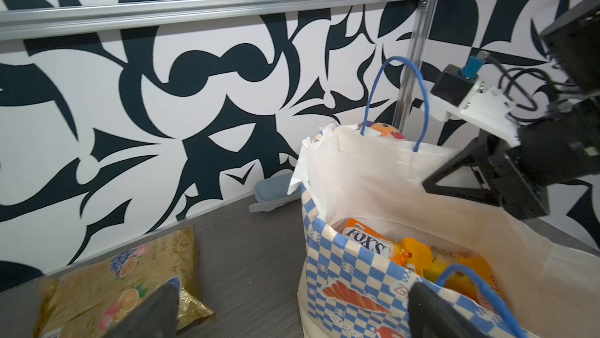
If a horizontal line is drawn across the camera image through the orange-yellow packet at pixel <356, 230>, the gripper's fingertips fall below it.
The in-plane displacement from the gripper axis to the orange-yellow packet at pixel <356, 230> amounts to 113 mm right and 180 mm down.
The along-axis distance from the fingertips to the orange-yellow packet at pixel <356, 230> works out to 242 mm.
